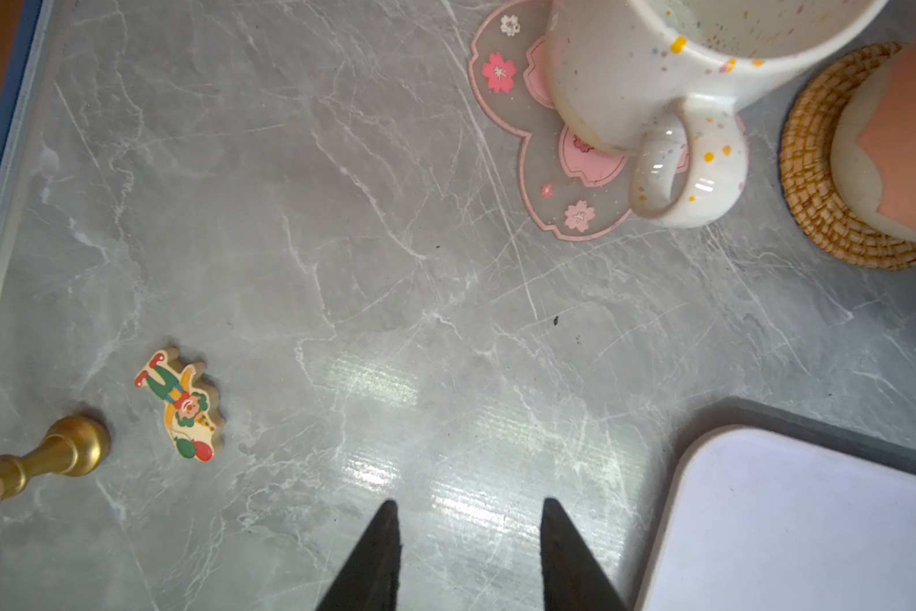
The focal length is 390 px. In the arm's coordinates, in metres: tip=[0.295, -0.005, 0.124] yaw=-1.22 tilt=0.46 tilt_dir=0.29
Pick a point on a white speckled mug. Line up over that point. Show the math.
White speckled mug: at (678, 52)
Where the gripper would land: (467, 400)
Offset right in the image ≈ 0.058 m
Offset up in the image ≈ 0.114 m
Image right, in the arm's axes = (cos(yaw), sin(yaw)) = (cos(-1.22), sin(-1.22)) = (0.344, -0.939)
Image up, in the arm's axes = (-sin(yaw), cos(yaw)) = (0.939, 0.344)
Move = offset right × image right + offset up × image up = 0.058 × (0.344, -0.939) + 0.114 × (0.939, 0.344) = (0.127, -0.015) m
Target = tip + move = (0.295, -0.005) + (0.127, -0.015) = (0.422, -0.020) m
Length of the move = √(0.127² + (-0.015)²) = 0.128 m
Lined up to begin with (within 0.02 m)? 0.128 ≥ 0.02, so no
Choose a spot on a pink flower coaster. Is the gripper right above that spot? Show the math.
Pink flower coaster: at (505, 82)
Where the gripper would land: (467, 400)
Offset right in the image ≈ 0.020 m
Offset up in the image ≈ 0.154 m
Image right, in the arm's axes = (cos(yaw), sin(yaw)) = (cos(-1.22), sin(-1.22)) = (0.344, -0.939)
Image up, in the arm's axes = (-sin(yaw), cos(yaw)) = (0.939, 0.344)
Move = offset right × image right + offset up × image up = 0.020 × (0.344, -0.939) + 0.154 × (0.939, 0.344) = (0.151, 0.034) m
Target = tip + move = (0.295, -0.005) + (0.151, 0.034) = (0.446, 0.029) m
Length of the move = √(0.151² + 0.034²) = 0.155 m
Lined up (within 0.02 m)? 0.155 ≥ 0.02, so no
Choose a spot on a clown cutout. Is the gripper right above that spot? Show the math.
Clown cutout: at (182, 406)
Where the gripper would land: (467, 400)
Offset right in the image ≈ -0.145 m
Offset up in the image ≈ 0.001 m
Image right, in the arm's axes = (cos(yaw), sin(yaw)) = (cos(-1.22), sin(-1.22)) = (0.344, -0.939)
Image up, in the arm's axes = (-sin(yaw), cos(yaw)) = (0.939, 0.344)
Move = offset right × image right + offset up × image up = -0.145 × (0.344, -0.939) + 0.001 × (0.939, 0.344) = (-0.049, 0.136) m
Target = tip + move = (0.295, -0.005) + (-0.049, 0.136) = (0.246, 0.131) m
Length of the move = √((-0.049)² + 0.136²) = 0.145 m
Lined up (within 0.02 m)? 0.145 ≥ 0.02, so no
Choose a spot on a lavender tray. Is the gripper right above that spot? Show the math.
Lavender tray: at (829, 561)
Where the gripper would land: (467, 400)
Offset right in the image ≈ 0.196 m
Offset up in the image ≈ -0.084 m
Image right, in the arm's axes = (cos(yaw), sin(yaw)) = (cos(-1.22), sin(-1.22)) = (0.344, -0.939)
Image up, in the arm's axes = (-sin(yaw), cos(yaw)) = (0.939, 0.344)
Move = offset right × image right + offset up × image up = 0.196 × (0.344, -0.939) + (-0.084) × (0.939, 0.344) = (-0.011, -0.213) m
Target = tip + move = (0.295, -0.005) + (-0.011, -0.213) = (0.284, -0.218) m
Length of the move = √((-0.011)² + (-0.213)²) = 0.213 m
Lined up (within 0.02 m)? 0.213 ≥ 0.02, so no
